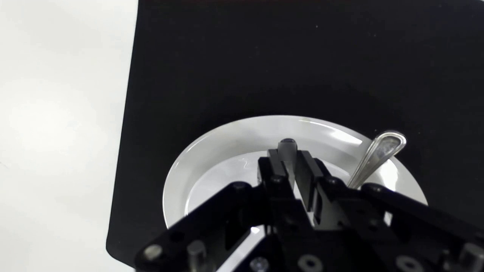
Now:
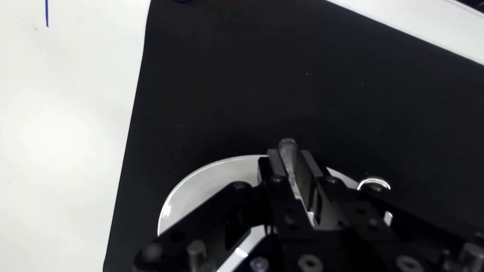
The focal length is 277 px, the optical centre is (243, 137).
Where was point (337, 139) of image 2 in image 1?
[346, 99]
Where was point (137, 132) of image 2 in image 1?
[133, 108]
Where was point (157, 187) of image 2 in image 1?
[158, 165]
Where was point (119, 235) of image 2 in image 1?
[120, 219]
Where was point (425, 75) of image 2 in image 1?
[438, 24]
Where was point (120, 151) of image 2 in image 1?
[115, 130]
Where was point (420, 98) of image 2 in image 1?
[433, 49]
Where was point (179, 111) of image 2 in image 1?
[177, 82]
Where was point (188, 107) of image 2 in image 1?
[187, 76]
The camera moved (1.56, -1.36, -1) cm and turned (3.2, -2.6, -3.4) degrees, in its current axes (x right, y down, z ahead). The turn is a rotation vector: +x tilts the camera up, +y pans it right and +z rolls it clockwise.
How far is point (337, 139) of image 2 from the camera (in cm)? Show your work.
Same point in image 1: (346, 99)
Lens distortion: small
Without the rotation = (346, 99) rotated by (-3.2, 2.6, 3.4) degrees = (362, 121)
Parallax in x = 362 - 337 = 25 px
Pixels from centre = 362 - 243 = 119 px
Depth = (focal length × move right - pixels from centre × move ahead) / parallax = (277 × 1.56 - 119 × (-1)) / 25 = (432.12 - (-119)) / 25 = 551.12 / 25 = 22.0 cm
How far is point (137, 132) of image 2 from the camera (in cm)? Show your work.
Same point in image 1: (133, 108)
Lens distortion: small
Without the rotation = (133, 108) rotated by (-3.2, 2.6, 3.4) degrees = (149, 118)
Parallax in y = 118 - 132 = -14 px
Pixels from centre = 118 - 137 = -19 px
Depth = (focal length × move down - pixels from centre × move ahead) / parallax = (277 × (-1.36) - (-19) × (-1)) / (-14) = (-376.72 - 19) / (-14) = -395.72 / (-14) = 28.3 cm
